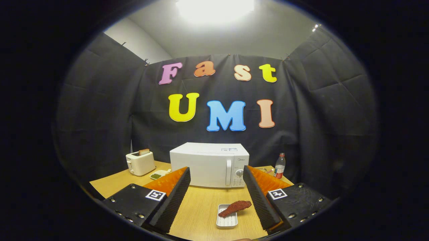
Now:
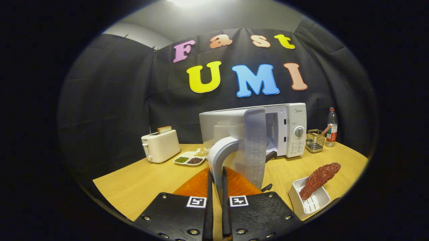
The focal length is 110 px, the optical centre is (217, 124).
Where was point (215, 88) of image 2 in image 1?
[190, 120]
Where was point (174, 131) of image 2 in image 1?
[151, 153]
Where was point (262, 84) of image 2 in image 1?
[231, 121]
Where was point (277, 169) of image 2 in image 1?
[219, 195]
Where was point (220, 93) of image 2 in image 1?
[194, 124]
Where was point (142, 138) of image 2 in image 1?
[127, 156]
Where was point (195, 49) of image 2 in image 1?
[181, 73]
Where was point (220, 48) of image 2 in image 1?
[202, 77]
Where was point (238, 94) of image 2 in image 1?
[208, 128]
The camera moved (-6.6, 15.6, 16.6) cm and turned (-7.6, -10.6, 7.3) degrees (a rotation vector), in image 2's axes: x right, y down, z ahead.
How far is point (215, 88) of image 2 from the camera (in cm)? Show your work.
In image 1: (190, 120)
Lens distortion: too large to triangulate
Depth ≈ 81.1 cm
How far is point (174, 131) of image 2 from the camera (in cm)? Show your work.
In image 1: (151, 153)
Lens distortion: too large to triangulate
Depth ≈ 61.1 cm
